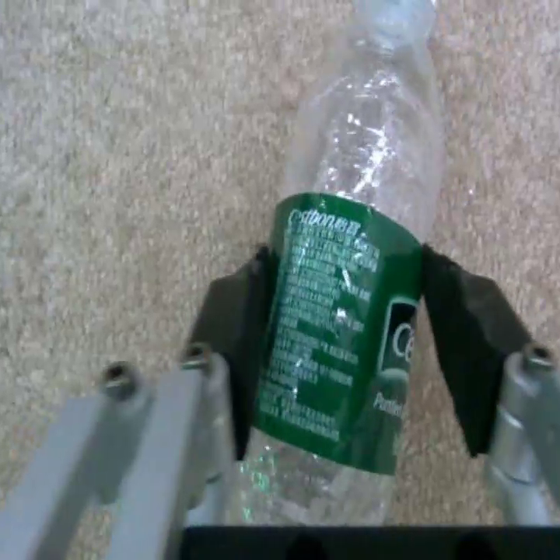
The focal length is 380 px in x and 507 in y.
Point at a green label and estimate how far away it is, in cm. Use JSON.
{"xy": [334, 376], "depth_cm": 11.2}
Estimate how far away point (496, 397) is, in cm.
9.2
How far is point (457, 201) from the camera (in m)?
0.165
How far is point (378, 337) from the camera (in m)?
0.118
